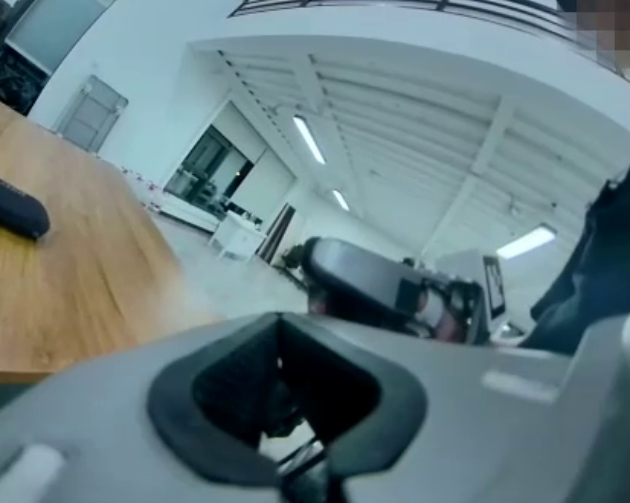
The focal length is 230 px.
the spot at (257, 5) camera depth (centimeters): 190.7
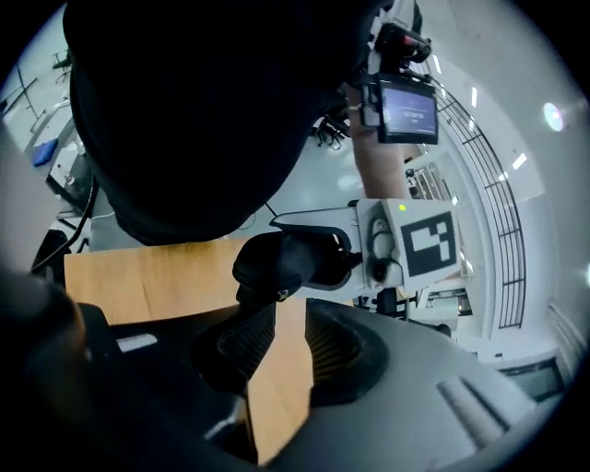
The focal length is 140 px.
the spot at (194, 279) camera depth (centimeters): 30.5
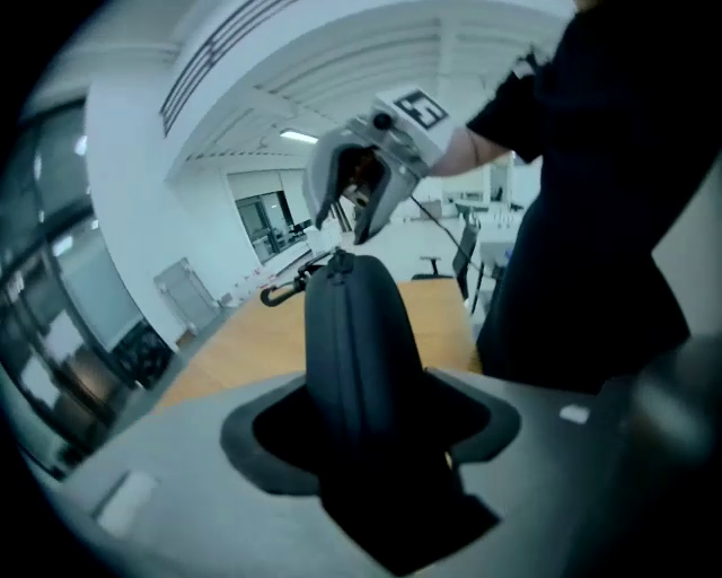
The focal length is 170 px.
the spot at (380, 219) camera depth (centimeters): 12.1
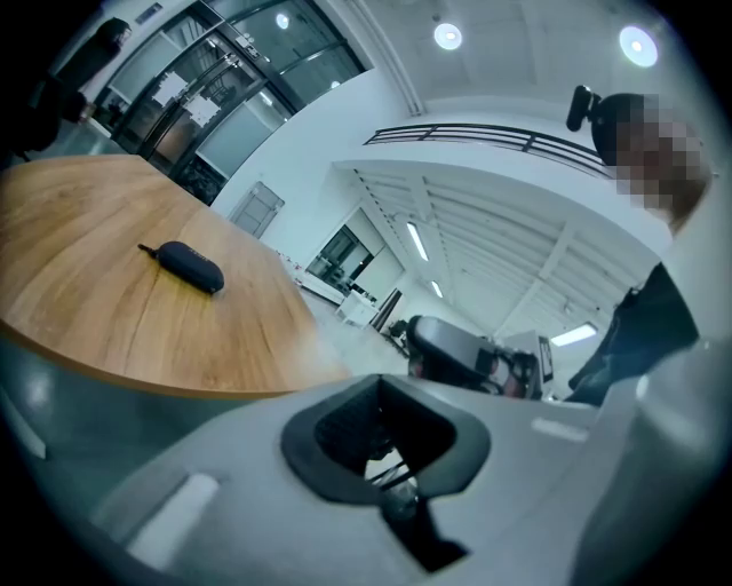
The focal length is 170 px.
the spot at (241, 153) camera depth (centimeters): 210.6
